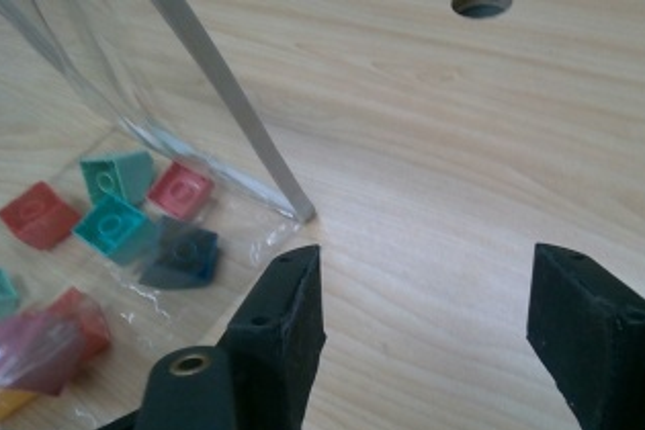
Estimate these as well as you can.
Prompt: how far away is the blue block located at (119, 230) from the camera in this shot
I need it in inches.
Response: I'd say 9.9 inches.

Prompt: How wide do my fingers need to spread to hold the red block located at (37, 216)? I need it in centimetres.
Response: About 3.7 centimetres.

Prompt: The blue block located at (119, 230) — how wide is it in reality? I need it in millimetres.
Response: That'd be about 37 millimetres.

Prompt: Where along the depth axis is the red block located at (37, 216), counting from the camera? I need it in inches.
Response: I'd say 10.9 inches.

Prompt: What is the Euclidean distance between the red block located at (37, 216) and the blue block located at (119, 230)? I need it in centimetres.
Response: Approximately 7.1 centimetres.

